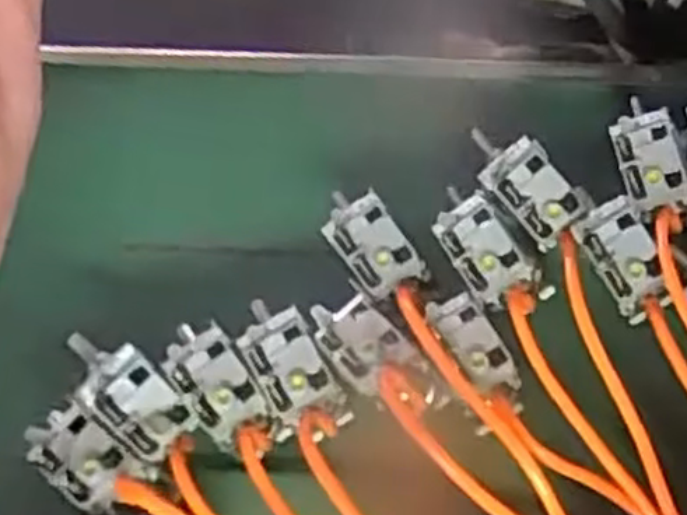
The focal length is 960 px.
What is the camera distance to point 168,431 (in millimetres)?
371

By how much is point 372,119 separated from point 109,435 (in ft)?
0.76

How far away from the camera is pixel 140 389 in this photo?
370 mm

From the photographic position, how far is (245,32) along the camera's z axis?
0.52 m

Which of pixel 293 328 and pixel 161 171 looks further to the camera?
pixel 161 171

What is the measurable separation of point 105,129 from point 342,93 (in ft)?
0.40

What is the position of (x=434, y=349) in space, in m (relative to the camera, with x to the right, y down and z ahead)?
(0.033, 0.032, 0.344)

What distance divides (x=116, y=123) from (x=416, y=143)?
0.507ft

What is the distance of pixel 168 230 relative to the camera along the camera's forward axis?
0.54 metres

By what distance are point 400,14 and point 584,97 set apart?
111mm

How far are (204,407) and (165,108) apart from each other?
0.22 meters

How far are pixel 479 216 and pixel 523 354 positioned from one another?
0.183 feet

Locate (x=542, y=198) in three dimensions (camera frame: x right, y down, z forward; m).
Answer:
(0.076, -0.023, 0.361)

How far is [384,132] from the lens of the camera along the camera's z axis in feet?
1.73

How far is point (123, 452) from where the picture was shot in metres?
0.36

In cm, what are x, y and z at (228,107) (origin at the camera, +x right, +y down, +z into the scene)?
(-6.0, -8.2, 53.8)

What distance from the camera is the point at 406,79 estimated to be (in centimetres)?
52.2

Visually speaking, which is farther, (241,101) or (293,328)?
(241,101)

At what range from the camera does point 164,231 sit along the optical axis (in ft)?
1.76

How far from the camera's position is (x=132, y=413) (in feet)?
1.21
